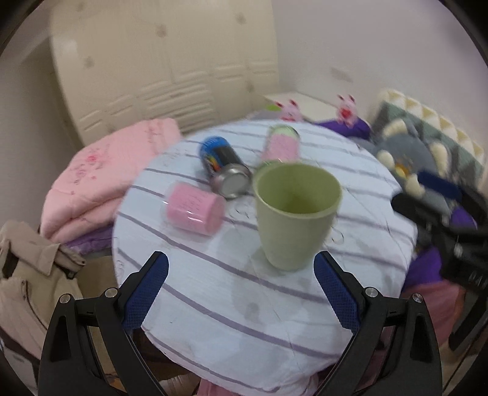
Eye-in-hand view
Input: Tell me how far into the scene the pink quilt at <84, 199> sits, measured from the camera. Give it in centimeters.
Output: 64.4 cm
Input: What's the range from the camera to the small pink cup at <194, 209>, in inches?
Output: 9.0 in
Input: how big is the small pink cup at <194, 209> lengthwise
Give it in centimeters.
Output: 8.0 cm
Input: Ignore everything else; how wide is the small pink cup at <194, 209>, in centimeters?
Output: 5.6 cm
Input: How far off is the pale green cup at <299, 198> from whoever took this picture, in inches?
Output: 8.1 in
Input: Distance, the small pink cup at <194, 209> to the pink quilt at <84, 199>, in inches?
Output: 30.7 in
